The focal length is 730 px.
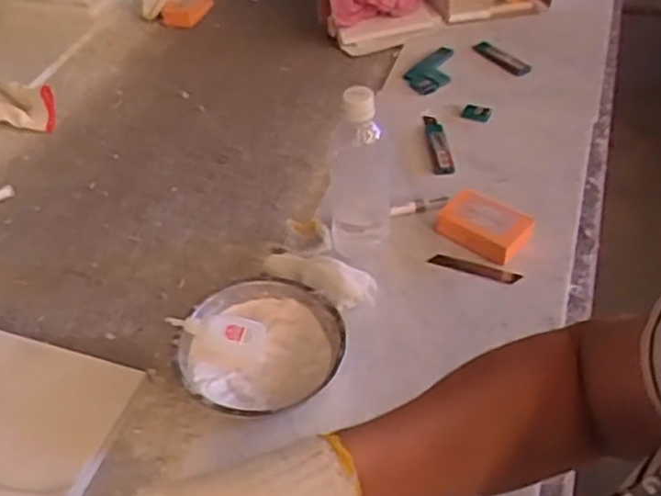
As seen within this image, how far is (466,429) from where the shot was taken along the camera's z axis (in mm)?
400

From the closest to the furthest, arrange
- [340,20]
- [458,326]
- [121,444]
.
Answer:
1. [121,444]
2. [458,326]
3. [340,20]

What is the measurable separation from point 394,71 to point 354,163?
0.392 metres

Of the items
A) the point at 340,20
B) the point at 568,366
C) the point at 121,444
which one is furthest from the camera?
the point at 340,20

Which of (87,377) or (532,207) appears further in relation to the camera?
(532,207)

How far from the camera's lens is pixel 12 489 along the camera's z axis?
2.086 ft

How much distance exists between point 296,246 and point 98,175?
0.330 meters

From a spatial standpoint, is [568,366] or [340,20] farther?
[340,20]

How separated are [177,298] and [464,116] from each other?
0.485 metres

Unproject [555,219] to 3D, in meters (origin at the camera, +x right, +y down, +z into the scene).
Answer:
(0.268, -0.034, 0.882)

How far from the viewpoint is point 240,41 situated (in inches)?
48.45

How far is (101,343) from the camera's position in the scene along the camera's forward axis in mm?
775

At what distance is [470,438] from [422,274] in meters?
0.431

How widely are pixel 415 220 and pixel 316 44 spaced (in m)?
0.470

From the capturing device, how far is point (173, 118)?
109.1cm

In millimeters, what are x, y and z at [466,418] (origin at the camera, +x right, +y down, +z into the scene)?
(75, 94, 407)

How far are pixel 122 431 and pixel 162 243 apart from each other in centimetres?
26.6

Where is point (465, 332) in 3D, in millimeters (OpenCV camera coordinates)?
(140, 87, 765)

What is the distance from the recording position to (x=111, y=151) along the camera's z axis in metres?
1.023

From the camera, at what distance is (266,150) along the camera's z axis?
101.2 cm

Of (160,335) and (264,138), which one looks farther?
(264,138)

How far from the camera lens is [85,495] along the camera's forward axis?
65.4 centimetres

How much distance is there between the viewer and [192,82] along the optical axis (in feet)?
3.770
